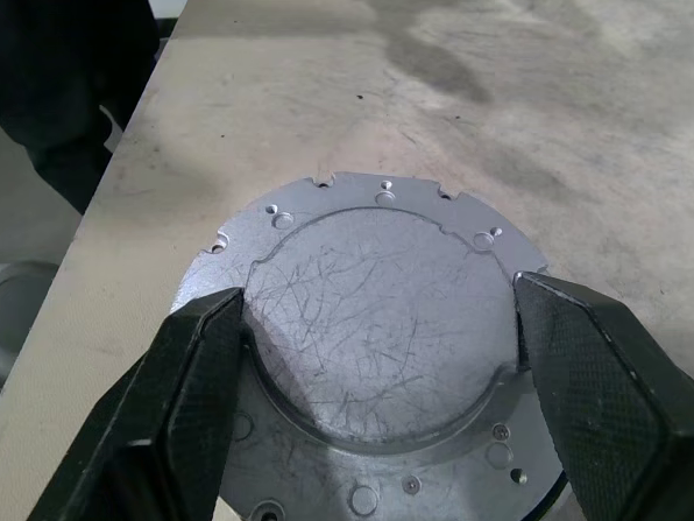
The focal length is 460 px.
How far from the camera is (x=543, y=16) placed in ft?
0.800

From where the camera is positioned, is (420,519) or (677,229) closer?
(420,519)

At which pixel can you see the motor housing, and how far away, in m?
(543, 504), 0.083 m

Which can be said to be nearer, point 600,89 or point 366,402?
point 366,402

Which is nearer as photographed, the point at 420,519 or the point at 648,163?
the point at 420,519

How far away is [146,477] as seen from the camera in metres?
0.058

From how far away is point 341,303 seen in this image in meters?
0.099

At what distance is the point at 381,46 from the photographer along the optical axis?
0.240 meters

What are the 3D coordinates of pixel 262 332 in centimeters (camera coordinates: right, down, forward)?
(-1.8, 1.5, 9.5)

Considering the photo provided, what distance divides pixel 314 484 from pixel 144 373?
0.037 meters

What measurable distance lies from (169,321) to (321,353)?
0.031 metres

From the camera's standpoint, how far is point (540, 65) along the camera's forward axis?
0.218 m

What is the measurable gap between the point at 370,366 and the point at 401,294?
1.8 cm

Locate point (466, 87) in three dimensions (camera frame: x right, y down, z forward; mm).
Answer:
(56, -80, 213)

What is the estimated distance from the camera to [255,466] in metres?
0.083

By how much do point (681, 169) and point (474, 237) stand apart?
117mm

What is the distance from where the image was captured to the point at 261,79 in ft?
0.760

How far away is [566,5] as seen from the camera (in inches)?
9.79

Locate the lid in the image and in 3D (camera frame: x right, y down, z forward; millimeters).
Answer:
(374, 367), at (5, 21, 91)
